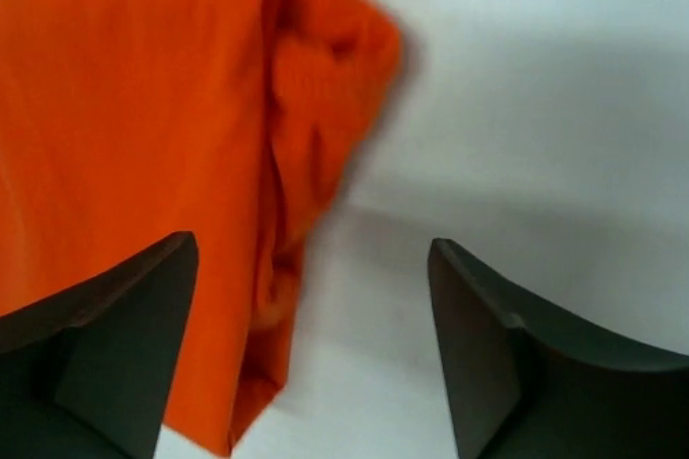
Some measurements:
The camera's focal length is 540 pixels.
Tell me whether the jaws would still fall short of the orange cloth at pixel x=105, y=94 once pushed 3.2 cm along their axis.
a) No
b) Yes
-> b
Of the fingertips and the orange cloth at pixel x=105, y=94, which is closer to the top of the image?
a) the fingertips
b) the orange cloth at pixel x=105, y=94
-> b
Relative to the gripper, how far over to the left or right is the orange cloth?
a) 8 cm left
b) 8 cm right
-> a
